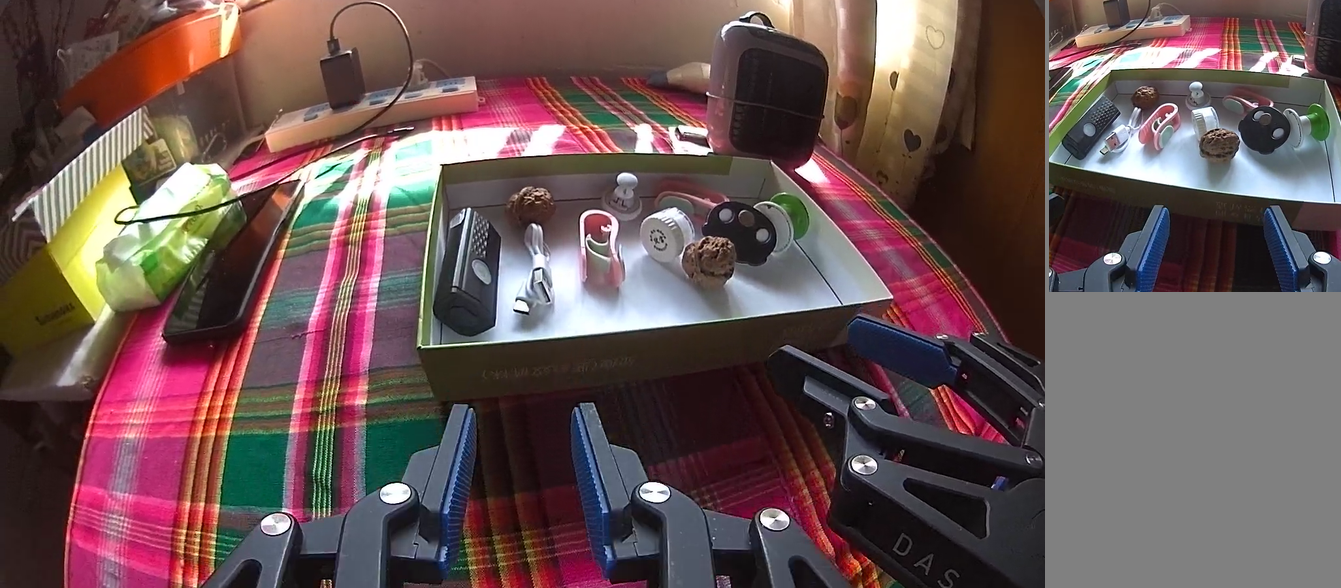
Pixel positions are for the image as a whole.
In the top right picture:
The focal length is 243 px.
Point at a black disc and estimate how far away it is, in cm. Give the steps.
Location: (1265, 129)
Edges: (1244, 144), (1283, 113)
Size in pixels = √((1283 - 1244)² + (144 - 113)²) = 50 px
Real size ≈ 4.2 cm
Distance = focal length × real size / size in pixels = 243 × 4.2 / 50 = 20.4 cm
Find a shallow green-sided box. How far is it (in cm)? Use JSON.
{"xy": [1256, 207], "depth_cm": 13.9}
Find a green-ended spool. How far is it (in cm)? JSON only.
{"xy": [1315, 125], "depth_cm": 19.4}
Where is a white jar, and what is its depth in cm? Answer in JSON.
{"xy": [1205, 119], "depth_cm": 19.9}
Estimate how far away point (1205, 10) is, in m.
0.533
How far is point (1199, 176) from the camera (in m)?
0.190
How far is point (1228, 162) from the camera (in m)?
0.199
